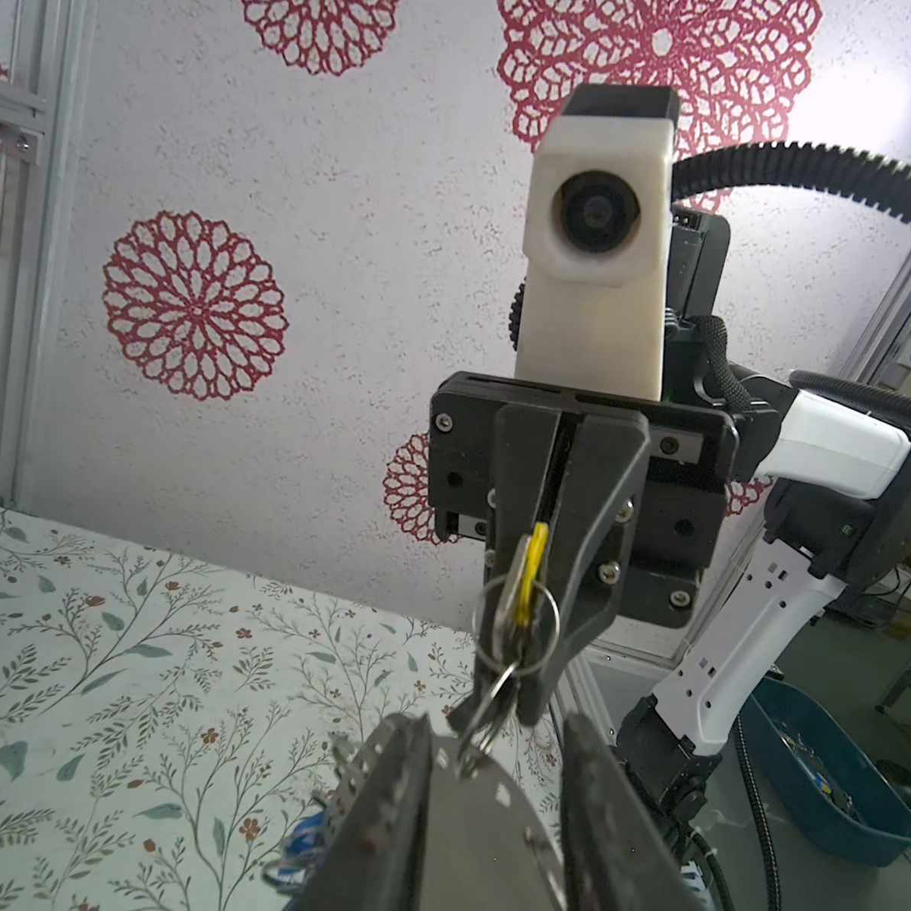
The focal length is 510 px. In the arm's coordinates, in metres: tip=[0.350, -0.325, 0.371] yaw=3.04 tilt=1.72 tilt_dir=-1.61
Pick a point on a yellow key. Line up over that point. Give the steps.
Yellow key: pixel (534, 553)
Where the gripper would land: below the picture
Error right in the picture ≈ 0.002 m
Error up in the picture ≈ 0.029 m
Picture right, in the arm's axes = (cos(yaw), sin(yaw)) = (cos(3.04), sin(3.04)) = (-0.995, 0.101)
Picture up, in the arm's axes = (-sin(yaw), cos(yaw)) = (-0.101, -0.995)
Move = error right × picture right + error up × picture up = 0.002 × (-0.995, 0.101) + 0.029 × (-0.101, -0.995) = (-0.005, -0.029) m
New position = tip + move = (0.350, -0.325) + (-0.005, -0.029) = (0.345, -0.354) m
Length of the move = √((-0.005)² + (-0.029)²) = 0.029 m
Lined up to begin with (within 0.02 m)? 0.029 ≥ 0.02, so no
